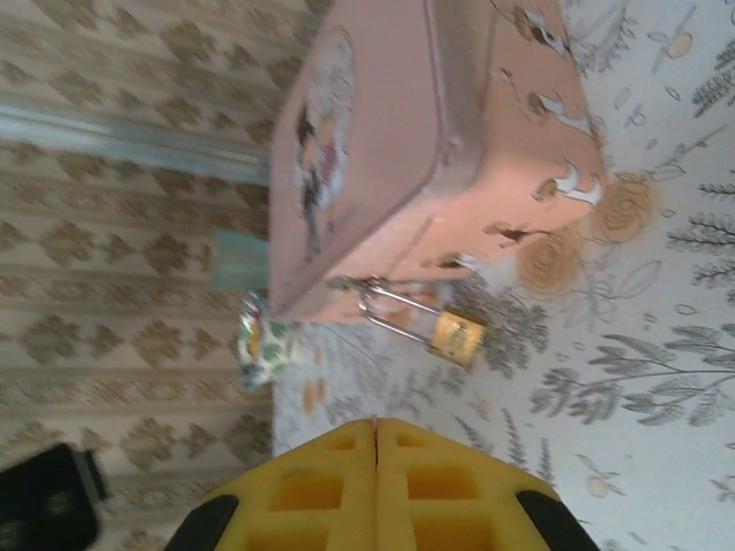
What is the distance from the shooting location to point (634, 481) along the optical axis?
6.72 inches

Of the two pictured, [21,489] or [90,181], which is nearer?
[21,489]

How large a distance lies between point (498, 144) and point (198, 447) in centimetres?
63.8

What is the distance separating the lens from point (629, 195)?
18.3cm

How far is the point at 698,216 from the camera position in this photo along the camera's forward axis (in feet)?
0.52

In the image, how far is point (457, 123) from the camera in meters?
0.16

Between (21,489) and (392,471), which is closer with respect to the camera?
(392,471)

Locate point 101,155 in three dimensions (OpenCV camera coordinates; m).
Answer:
(-0.432, -0.192, 0.712)

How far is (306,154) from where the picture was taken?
1.005ft

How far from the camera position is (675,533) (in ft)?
0.51

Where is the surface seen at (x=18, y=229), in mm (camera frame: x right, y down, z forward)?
(-502, -66, 633)

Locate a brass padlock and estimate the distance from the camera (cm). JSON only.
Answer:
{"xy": [457, 336], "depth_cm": 24.9}

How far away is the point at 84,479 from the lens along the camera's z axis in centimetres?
17.6

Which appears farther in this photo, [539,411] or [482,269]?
[482,269]

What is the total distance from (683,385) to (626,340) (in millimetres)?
26

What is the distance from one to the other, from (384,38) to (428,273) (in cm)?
12.4

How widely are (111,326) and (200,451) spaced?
0.729 ft

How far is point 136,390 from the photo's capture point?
633mm
